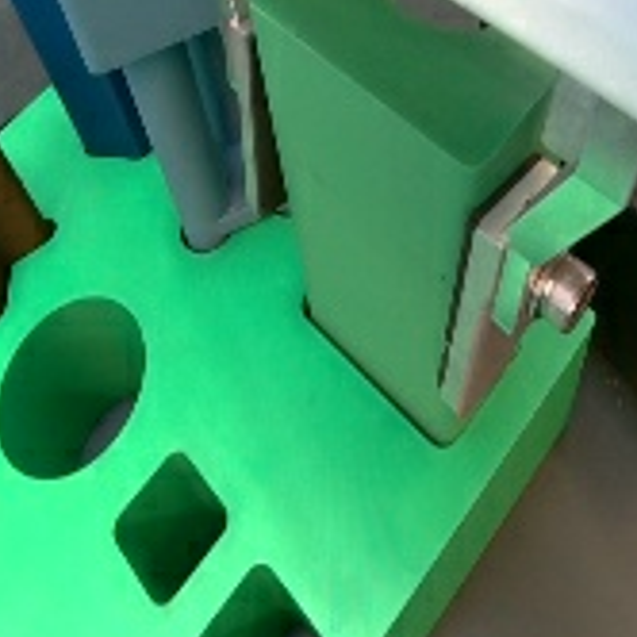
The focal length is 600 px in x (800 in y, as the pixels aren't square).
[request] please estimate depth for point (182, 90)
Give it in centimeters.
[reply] The camera is 17.4 cm from point (182, 90).
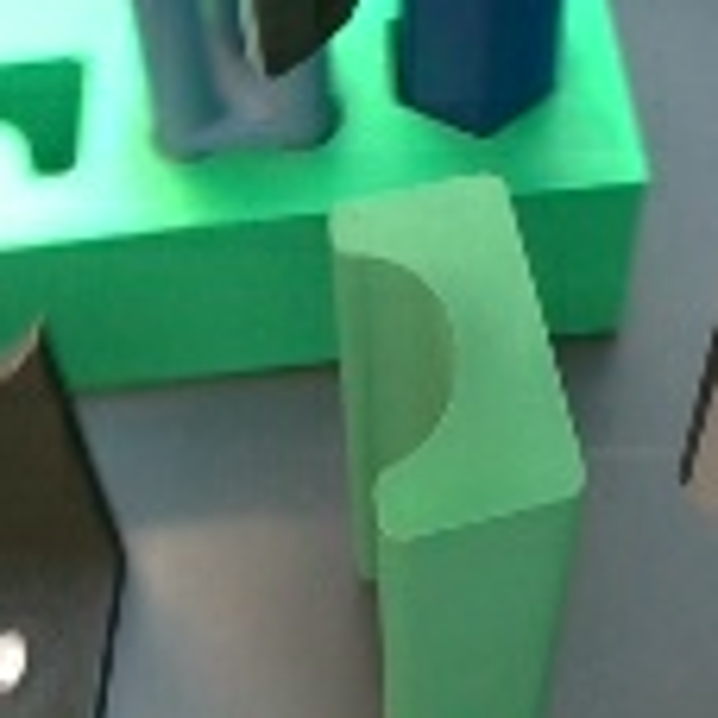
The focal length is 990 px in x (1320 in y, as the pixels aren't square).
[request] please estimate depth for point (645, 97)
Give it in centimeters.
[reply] The camera is 35.2 cm from point (645, 97).
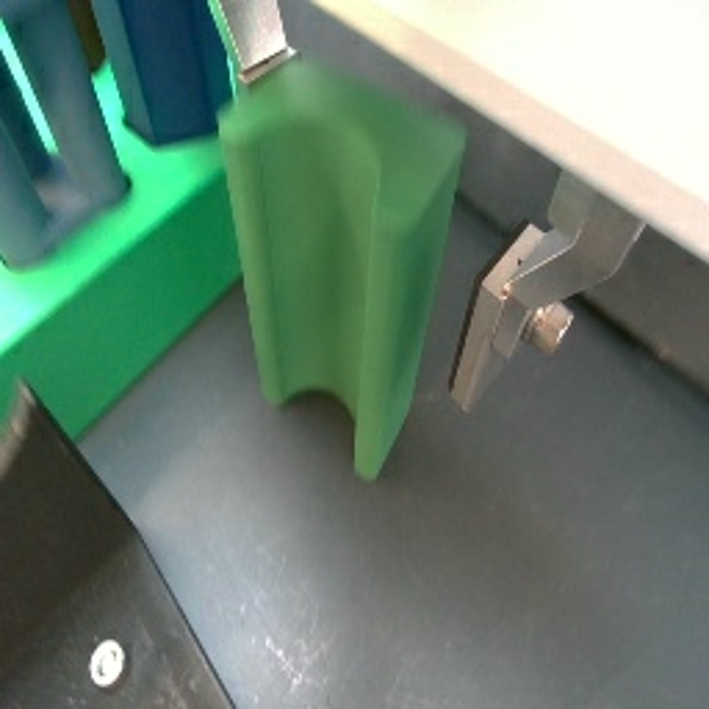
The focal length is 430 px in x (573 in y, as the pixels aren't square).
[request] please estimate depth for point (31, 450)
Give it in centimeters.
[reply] The camera is 10.8 cm from point (31, 450).
